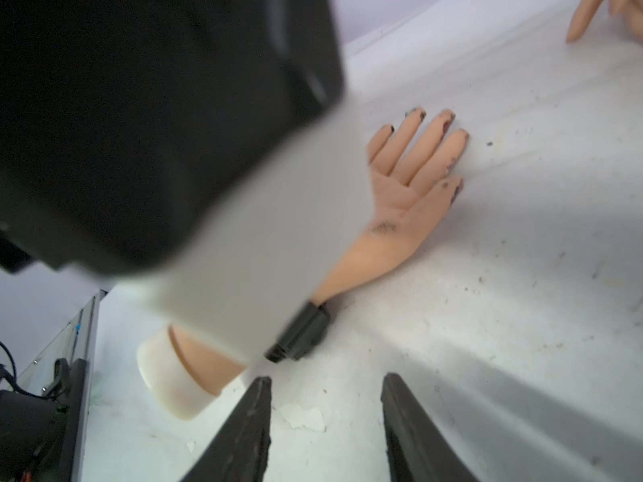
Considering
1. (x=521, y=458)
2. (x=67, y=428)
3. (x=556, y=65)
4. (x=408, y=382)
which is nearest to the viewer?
(x=521, y=458)

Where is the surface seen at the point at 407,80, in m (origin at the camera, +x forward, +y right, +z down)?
(0.323, 0.105, -0.181)

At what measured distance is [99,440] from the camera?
24.8 cm

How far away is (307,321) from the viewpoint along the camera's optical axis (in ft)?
0.498

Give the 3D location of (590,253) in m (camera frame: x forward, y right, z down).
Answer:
(0.121, 0.122, 0.005)

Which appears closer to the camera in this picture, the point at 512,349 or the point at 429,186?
the point at 512,349

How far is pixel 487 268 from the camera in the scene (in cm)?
14.3

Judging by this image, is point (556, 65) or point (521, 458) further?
point (556, 65)

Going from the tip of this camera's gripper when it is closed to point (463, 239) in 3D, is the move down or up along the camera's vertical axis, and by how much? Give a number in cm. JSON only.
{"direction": "up", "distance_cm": 5.0}

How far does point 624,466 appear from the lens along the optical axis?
85 mm

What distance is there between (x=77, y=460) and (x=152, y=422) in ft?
0.322

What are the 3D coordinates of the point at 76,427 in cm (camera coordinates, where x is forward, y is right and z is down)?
(27.6, -24.6, 17.5)

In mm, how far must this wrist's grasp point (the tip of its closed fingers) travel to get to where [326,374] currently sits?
69

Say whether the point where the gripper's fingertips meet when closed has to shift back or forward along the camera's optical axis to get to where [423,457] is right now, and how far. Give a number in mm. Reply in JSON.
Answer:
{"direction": "back", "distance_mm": 35}

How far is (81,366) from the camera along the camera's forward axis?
1.180 ft

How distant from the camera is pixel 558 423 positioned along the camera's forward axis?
0.098m

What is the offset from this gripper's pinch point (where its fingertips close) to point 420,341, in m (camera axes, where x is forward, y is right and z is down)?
(0.045, 0.050, 0.000)

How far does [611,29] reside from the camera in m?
0.190

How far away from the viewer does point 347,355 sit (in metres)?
0.160

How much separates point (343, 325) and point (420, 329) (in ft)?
0.160

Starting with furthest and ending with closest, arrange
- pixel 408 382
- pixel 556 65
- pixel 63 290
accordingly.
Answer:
pixel 63 290
pixel 556 65
pixel 408 382

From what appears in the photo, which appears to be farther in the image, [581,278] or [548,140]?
[548,140]

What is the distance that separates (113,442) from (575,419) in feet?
1.043

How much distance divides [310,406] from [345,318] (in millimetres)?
50

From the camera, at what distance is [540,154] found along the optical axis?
0.164 m

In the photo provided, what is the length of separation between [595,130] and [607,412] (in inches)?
5.63

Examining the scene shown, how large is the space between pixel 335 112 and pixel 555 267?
0.422 ft
